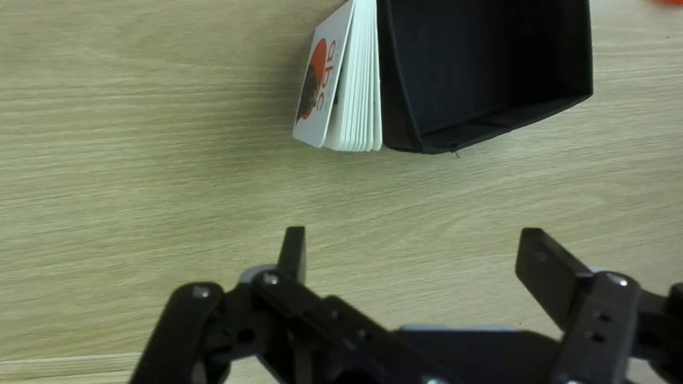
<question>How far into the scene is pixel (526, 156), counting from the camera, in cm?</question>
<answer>39.3 cm.</answer>
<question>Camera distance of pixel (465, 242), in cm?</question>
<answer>39.3 cm.</answer>
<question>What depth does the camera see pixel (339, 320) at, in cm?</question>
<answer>9.0 cm.</answer>
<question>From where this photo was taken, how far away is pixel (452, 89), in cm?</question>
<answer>34.9 cm.</answer>
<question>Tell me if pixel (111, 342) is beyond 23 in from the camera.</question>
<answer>No.</answer>
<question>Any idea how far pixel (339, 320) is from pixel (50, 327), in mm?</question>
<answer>313 mm.</answer>
